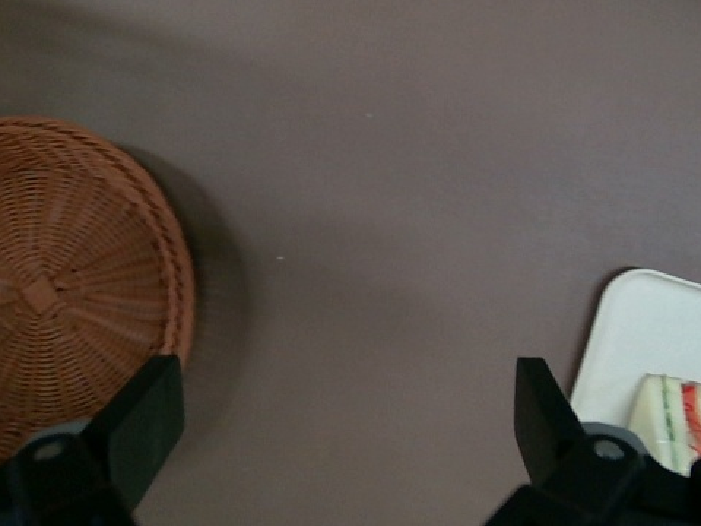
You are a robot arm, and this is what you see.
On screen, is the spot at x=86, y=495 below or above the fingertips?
Below.

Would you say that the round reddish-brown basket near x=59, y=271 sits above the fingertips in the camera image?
Yes.

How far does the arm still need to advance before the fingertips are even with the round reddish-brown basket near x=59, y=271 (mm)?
304 mm.

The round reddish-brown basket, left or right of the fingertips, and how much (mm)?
269 mm to the left.

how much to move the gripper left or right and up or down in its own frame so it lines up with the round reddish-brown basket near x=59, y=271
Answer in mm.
269 mm to the left, 73 mm down.

